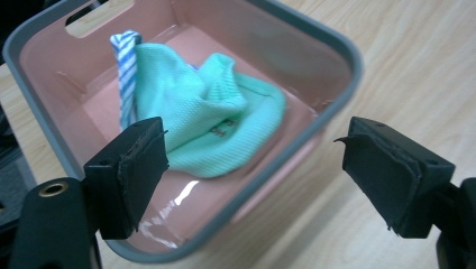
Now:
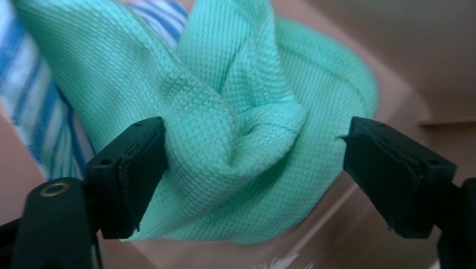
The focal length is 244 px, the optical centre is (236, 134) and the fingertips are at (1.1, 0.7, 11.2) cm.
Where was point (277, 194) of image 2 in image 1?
[231, 142]
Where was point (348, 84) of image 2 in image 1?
[271, 97]
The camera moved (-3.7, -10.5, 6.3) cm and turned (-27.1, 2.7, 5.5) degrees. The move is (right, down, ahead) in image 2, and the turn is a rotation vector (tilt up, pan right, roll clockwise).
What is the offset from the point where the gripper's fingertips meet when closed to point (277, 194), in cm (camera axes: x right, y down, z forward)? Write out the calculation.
Match in image 1: (231, 142)
Lens distortion: small
With the camera's turn undone = (231, 142) rotated by (27.1, -2.7, -5.5) degrees = (213, 20)
Disparity in y = 20 - 194 = -174 px
Pixels from centre = 20 - 134 = -114 px
Depth = (focal length * move down - pixels from centre * move ahead) / disparity = (244 * (-10.5) - (-114) * 6.3) / (-174) = (-2562 - (-718.2)) / (-174) = -1843.8 / (-174) = 10.6 cm
Right of the camera = (x - centre x) * depth / focal length = (277 - 236) * 10.6 / 244 = 1.8 cm
Down from the camera = (y - centre y) * depth / focal length = (194 - 134) * 10.6 / 244 = 2.6 cm
From the fingertips = (right, down, depth) - fingertips = (1.8, 2.6, 10.6) - (1.1, 0.7, 11.2) = (0.7, 1.9, -0.6) cm
Between the fingers? maybe
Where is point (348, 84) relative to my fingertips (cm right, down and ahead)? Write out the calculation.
Match in image 1: (271, 97)
Lens distortion: small
With the camera's turn undone = (271, 97) rotated by (27.1, -2.7, -5.5) degrees = (255, -44)
Disparity in y = -44 - 84 = -128 px
Pixels from centre = -44 - 134 = -178 px
Depth = (focal length * move down - pixels from centre * move ahead) / disparity = (244 * (-10.5) - (-178) * 6.3) / (-128) = (-2562 - (-1121.4)) / (-128) = -1440.6 / (-128) = 11.3 cm
Right of the camera = (x - centre x) * depth / focal length = (348 - 236) * 11.3 / 244 = 5.2 cm
Down from the camera = (y - centre y) * depth / focal length = (84 - 134) * 11.3 / 244 = -2.3 cm
From the fingertips = (right, down, depth) - fingertips = (5.2, -2.3, 11.3) - (1.1, 0.7, 11.2) = (4.1, -3.0, 0.1) cm
Between the fingers? no
